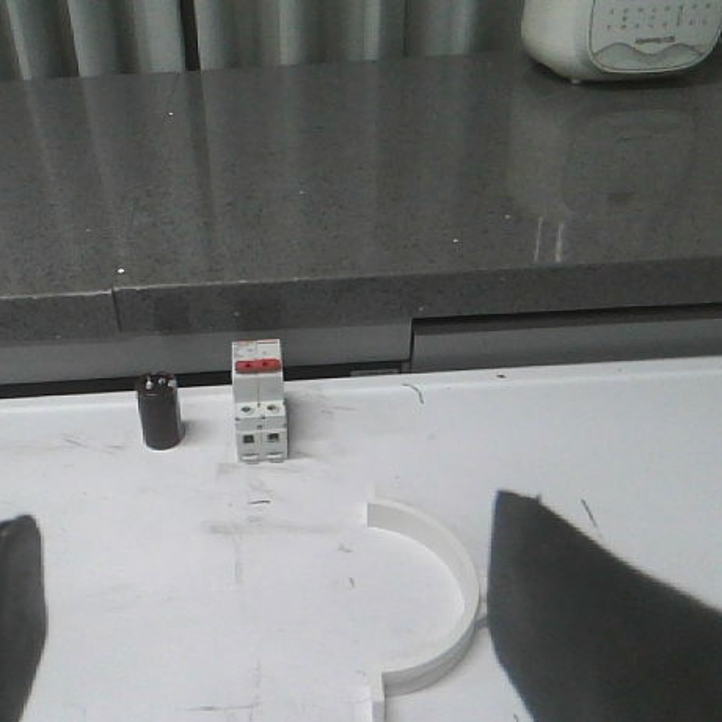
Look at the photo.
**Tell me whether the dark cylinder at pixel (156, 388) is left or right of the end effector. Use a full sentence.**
Horizontally, the dark cylinder at pixel (156, 388) is offset from the gripper to the left.

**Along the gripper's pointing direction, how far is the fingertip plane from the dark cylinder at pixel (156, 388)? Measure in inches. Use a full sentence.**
Measured along the approach axis, the fingertips are short of the dark cylinder at pixel (156, 388) by 15.7 inches.

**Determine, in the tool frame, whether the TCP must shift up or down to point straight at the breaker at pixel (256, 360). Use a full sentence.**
To aim directly at the breaker at pixel (256, 360), the end effector must shift, in its own frame, down.

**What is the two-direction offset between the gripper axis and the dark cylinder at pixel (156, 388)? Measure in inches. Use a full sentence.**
In the tool frame, pointing the fingers straight at the dark cylinder at pixel (156, 388) calls for a shift of 3.0 inches to the left and 5.4 inches down.

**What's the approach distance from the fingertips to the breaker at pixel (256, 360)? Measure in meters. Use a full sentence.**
The gripper's remaining advance to be level with the breaker at pixel (256, 360) is 0.393 meters.

